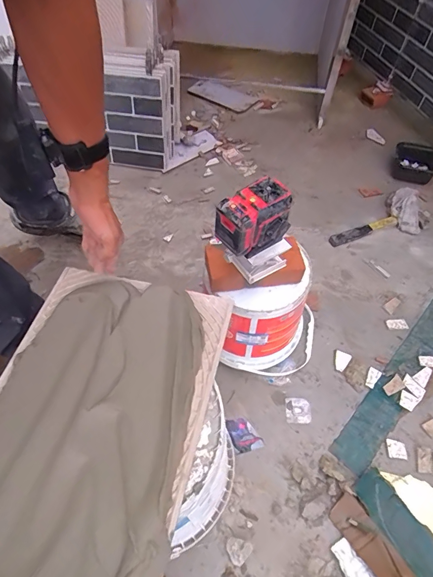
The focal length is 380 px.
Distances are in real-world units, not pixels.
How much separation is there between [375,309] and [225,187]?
2.329 feet

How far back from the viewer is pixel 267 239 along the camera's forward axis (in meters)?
0.67

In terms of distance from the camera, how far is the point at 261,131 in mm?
1732

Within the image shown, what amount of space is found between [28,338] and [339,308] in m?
0.87

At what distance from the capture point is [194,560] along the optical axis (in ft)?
2.47

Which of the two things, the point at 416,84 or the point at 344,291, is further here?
the point at 416,84

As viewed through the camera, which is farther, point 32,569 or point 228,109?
point 228,109

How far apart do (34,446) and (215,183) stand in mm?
1171

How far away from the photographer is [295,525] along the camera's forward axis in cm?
79.1

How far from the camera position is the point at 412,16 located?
191.2cm

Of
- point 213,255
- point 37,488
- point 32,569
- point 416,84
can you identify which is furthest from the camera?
point 416,84

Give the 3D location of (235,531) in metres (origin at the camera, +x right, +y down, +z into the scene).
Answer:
(0.038, 0.497, 0.778)

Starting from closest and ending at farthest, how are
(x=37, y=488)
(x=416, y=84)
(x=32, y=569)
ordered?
(x=32, y=569) < (x=37, y=488) < (x=416, y=84)

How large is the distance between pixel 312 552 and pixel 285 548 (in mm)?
53

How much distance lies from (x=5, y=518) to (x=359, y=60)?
109.43 inches

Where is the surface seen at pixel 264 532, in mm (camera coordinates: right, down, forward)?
(98, 503, 783)

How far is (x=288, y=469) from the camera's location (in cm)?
85.3

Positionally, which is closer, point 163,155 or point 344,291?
point 344,291

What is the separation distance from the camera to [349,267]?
50.47 inches

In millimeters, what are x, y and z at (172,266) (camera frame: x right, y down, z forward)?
(-137, -69, 1192)

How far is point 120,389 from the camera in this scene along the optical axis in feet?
1.75

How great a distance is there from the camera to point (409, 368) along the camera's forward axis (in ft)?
3.41

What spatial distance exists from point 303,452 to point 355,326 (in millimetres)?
417
